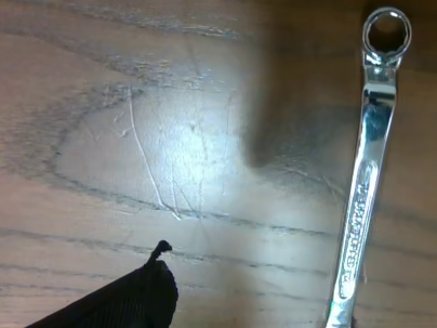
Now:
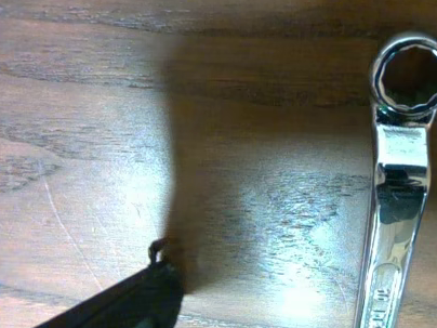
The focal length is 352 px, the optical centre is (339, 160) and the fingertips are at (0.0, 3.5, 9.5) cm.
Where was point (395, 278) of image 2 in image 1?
[372, 174]
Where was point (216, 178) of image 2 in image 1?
[253, 105]
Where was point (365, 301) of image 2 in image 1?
[351, 195]
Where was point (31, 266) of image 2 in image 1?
[108, 170]
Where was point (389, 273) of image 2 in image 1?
[369, 169]
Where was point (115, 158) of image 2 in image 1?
[182, 86]
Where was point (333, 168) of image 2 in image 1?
[334, 101]
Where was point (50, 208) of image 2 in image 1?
[130, 123]
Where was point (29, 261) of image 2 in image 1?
[107, 166]
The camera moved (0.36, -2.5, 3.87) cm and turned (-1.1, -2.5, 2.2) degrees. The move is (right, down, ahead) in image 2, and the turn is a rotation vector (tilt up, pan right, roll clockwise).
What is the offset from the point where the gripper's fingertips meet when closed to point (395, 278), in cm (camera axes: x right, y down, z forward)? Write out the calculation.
Match in image 1: (372, 174)
Lens distortion: small
Without the rotation = (372, 174) rotated by (1.1, 2.5, -2.2) degrees = (388, 166)
Disparity in y = 166 - 278 = -112 px
Pixels from centre = 166 - 160 = 6 px
Depth = (focal length * move down - pixels from centre * move ahead) / disparity = (352 * (-2.5) - 6 * 3.87) / (-112) = (-880 - 23.22) / (-112) = -903.22 / (-112) = 8.1 cm
Right of the camera = (x - centre x) * depth / focal length = (395 - 339) * 8.1 / 352 = 1.3 cm
Down from the camera = (y - centre y) * depth / focal length = (278 - 160) * 8.1 / 352 = 2.7 cm
From the fingertips = (right, down, depth) - fingertips = (1.3, 2.7, 8.1) - (0.0, 3.5, 9.5) = (1.3, -0.8, -1.4) cm
Would closing now pinch that exact spot? maybe
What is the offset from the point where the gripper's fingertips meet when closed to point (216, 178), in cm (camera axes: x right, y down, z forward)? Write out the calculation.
Match in image 1: (253, 105)
Lens distortion: small
Without the rotation = (253, 105) rotated by (1.1, 2.5, -2.2) degrees = (267, 102)
Disparity in y = 102 - 178 = -76 px
Pixels from centre = 102 - 160 = -58 px
Depth = (focal length * move down - pixels from centre * move ahead) / disparity = (352 * (-2.5) - (-58) * 3.87) / (-76) = (-880 - (-224.46)) / (-76) = -655.54 / (-76) = 8.6 cm
Right of the camera = (x - centre x) * depth / focal length = (216 - 339) * 8.6 / 352 = -3.0 cm
Down from the camera = (y - centre y) * depth / focal length = (178 - 160) * 8.6 / 352 = 0.4 cm
From the fingertips = (right, down, depth) - fingertips = (-3.0, 0.4, 8.6) - (0.0, 3.5, 9.5) = (-3.0, -3.1, -0.9) cm
Would closing now pinch that exact spot? no
